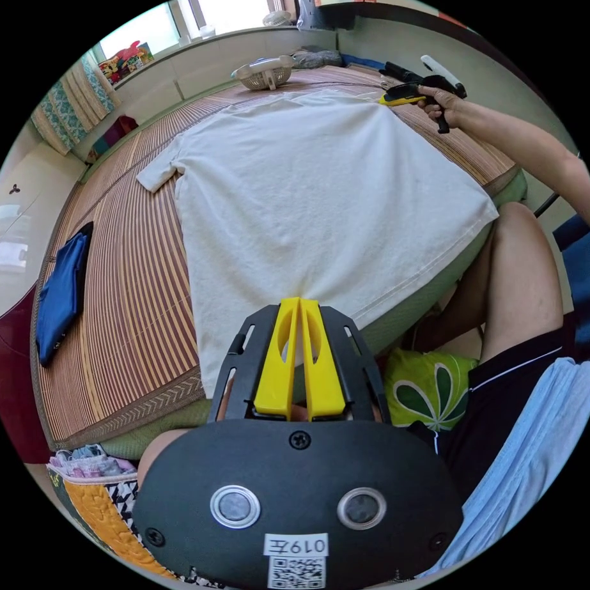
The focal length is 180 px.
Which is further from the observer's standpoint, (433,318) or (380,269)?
(433,318)

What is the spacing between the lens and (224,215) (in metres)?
0.245

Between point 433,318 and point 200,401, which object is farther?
point 433,318

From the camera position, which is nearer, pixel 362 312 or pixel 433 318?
pixel 362 312

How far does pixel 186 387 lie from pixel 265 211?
0.274 metres

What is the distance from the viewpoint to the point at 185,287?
23.2 cm

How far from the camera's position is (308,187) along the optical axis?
0.855ft

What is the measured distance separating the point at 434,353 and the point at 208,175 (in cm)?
61.1

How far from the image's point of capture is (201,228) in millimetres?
238

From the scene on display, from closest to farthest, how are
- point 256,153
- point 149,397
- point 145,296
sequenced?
point 149,397 → point 145,296 → point 256,153

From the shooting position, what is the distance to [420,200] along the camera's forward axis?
25.2 centimetres

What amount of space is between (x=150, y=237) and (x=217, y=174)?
0.556 feet

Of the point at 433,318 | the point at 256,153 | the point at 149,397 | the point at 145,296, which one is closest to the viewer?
the point at 149,397

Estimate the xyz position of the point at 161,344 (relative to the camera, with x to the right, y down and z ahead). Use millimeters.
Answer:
(-197, 71, 215)

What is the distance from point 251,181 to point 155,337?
0.294 meters

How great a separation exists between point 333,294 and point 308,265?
4.8cm

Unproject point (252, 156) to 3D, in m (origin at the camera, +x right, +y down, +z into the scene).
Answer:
(-0.082, -0.270, 0.288)

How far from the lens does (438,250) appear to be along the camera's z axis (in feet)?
0.774

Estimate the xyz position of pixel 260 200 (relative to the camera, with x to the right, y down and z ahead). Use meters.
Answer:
(-0.053, -0.146, 0.254)

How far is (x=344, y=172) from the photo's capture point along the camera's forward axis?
10.56 inches

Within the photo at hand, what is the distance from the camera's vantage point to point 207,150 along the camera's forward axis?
30.5 centimetres

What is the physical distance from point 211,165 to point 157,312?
0.288 meters

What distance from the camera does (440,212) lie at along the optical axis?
0.244m
